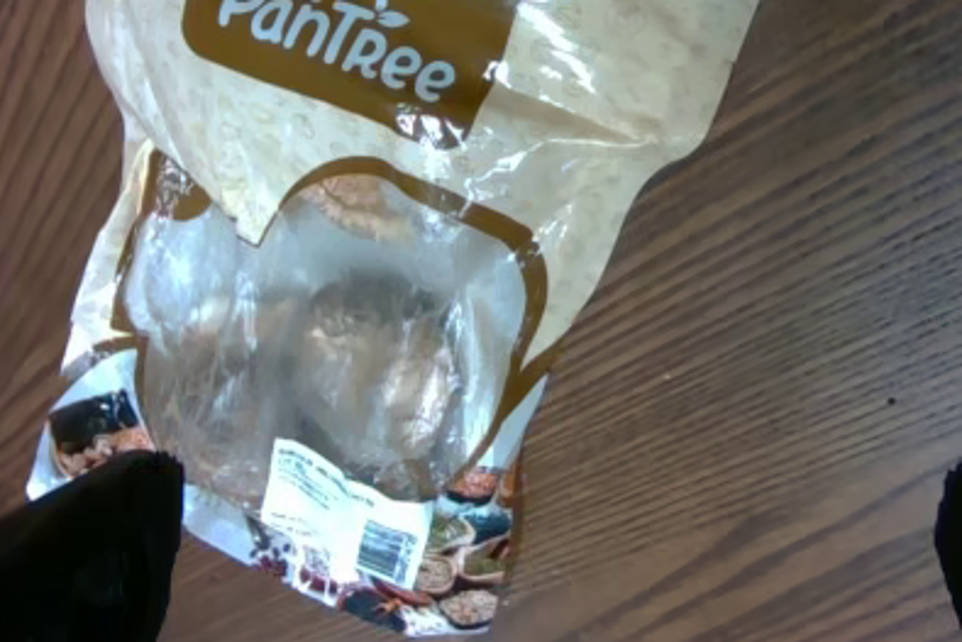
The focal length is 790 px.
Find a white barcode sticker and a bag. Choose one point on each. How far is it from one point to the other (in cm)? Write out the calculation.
White barcode sticker: pixel (367, 530), depth ~ 21.8 cm
Bag: pixel (421, 10), depth ~ 16.1 cm
Gap across the image ~ 13.2 cm
Depth gap = 21.8 - 16.1 = 5.7 cm
Total distance = sqrt(gap across the image**2 + depth gap**2) = sqrt(13.2**2 + 5.7**2) = 14.4 cm
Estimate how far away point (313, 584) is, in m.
0.24
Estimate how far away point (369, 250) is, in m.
0.19
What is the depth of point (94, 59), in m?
0.22
